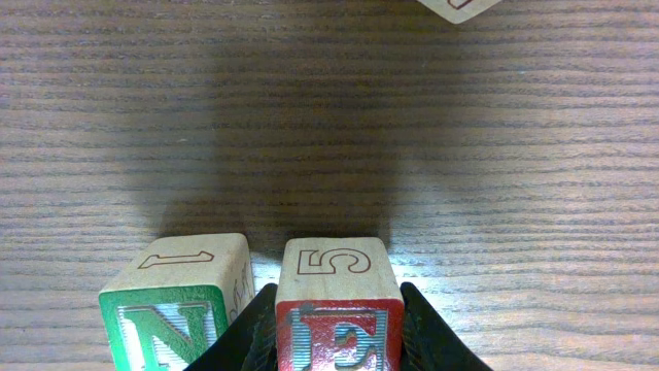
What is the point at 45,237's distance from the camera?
0.105m

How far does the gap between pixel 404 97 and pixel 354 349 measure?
6.9 cm

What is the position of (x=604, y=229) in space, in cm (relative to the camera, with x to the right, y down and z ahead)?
(9.2, 1.5, 11.1)

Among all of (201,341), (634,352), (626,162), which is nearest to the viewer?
(201,341)

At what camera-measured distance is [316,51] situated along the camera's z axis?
0.305 ft

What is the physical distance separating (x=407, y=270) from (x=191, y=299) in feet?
0.222

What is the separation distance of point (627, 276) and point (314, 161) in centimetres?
11.7

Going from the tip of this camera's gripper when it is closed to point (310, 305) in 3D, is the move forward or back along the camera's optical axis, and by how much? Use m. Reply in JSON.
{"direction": "back", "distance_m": 0.019}

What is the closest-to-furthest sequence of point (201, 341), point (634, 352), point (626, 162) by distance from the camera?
1. point (201, 341)
2. point (626, 162)
3. point (634, 352)

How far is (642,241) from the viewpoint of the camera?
0.113 meters

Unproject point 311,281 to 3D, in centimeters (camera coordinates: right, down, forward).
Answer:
(-0.5, 2.4, 8.4)

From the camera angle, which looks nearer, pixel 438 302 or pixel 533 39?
pixel 533 39

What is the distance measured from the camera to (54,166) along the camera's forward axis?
99mm

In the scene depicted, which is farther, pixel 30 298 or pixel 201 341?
pixel 30 298

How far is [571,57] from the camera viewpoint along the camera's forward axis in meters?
0.096

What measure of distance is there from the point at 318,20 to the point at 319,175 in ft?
0.144

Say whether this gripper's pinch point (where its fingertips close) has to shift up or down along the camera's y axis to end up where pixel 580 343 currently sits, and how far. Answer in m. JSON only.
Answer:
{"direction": "down", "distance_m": 0.025}

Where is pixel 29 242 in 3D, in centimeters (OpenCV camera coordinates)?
(-9.6, 1.8, 10.5)

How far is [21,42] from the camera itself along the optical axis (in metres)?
0.090

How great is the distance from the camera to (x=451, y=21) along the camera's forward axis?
92 millimetres

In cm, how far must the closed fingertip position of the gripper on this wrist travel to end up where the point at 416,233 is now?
3.7

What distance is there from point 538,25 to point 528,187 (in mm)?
48

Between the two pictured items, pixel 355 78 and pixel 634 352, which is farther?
pixel 634 352

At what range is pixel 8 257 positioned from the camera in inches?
4.18

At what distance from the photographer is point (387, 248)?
0.362ft

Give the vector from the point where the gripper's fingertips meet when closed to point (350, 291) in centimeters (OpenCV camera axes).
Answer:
(0.5, -0.9, -1.5)
